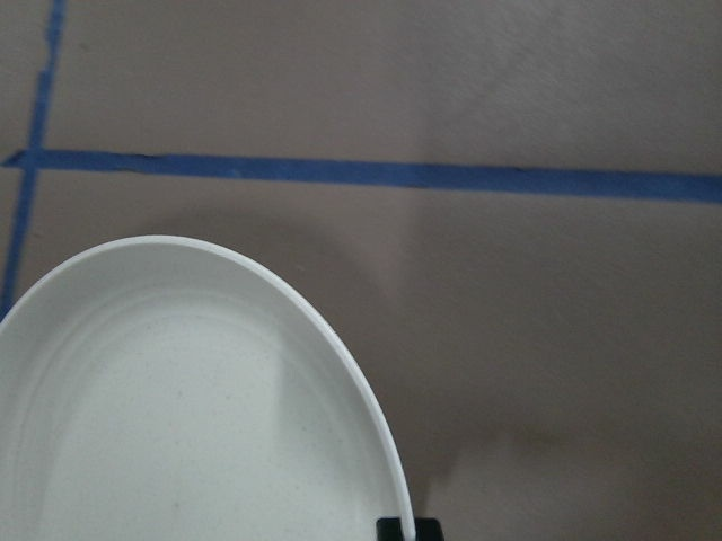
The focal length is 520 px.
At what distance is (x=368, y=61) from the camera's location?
221 millimetres

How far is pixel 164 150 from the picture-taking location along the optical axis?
0.795 feet

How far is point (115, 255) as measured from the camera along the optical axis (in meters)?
0.208

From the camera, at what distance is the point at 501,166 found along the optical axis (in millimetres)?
202

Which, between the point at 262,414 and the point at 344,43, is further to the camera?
the point at 344,43

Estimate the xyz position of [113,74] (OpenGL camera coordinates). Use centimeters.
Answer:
(-12.2, 9.5, -25.4)

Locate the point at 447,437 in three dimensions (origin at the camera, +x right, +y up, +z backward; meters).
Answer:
(0.032, -0.064, -0.196)

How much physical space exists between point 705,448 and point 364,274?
0.134 meters

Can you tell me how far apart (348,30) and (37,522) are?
0.833 ft

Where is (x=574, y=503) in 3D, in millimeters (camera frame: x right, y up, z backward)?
(75, -82, -183)

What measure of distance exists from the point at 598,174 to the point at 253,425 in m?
0.160

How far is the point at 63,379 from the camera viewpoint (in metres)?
0.229

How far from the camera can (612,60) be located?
19.6 centimetres

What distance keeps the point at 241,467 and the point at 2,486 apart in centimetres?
11.8

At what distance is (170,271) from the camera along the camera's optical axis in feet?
0.682

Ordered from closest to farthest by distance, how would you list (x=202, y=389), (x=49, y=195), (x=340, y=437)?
(x=340, y=437), (x=202, y=389), (x=49, y=195)

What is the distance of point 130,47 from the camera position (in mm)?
254

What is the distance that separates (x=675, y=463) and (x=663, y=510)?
0.053 feet

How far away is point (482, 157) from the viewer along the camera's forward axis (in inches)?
8.06

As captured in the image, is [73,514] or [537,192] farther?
[73,514]

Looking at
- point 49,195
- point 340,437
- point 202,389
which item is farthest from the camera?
point 49,195

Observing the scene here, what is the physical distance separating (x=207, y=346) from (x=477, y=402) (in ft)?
0.354

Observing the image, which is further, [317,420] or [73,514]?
[73,514]
